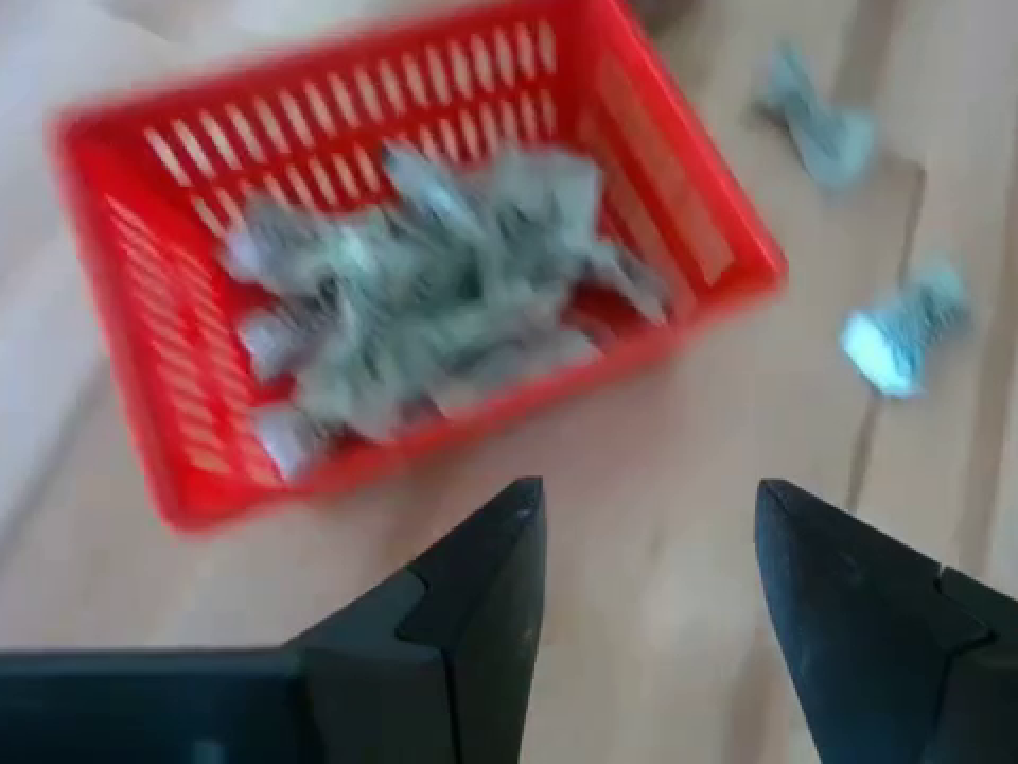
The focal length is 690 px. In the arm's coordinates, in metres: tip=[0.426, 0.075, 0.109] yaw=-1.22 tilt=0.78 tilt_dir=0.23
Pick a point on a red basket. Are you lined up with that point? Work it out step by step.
Red basket: at (527, 71)
Where the gripper would land if it went straight down: (590, 594)
Offset right in the image ≈ -0.024 m
Offset up in the image ≈ 0.150 m
Image right, in the arm's axes = (cos(yaw), sin(yaw)) = (cos(-1.22), sin(-1.22)) = (0.344, -0.939)
Image up, in the arm's axes = (-sin(yaw), cos(yaw)) = (0.939, 0.344)
Move = offset right * image right + offset up * image up = -0.024 * (0.344, -0.939) + 0.150 * (0.939, 0.344) = (0.133, 0.074) m
Target = tip + move = (0.426, 0.075) + (0.133, 0.074) = (0.559, 0.149) m
Length of the move = sqrt(0.133^2 + 0.074^2) = 0.152 m
Lined up (within 0.02 m)? 0.152 >= 0.02, so no
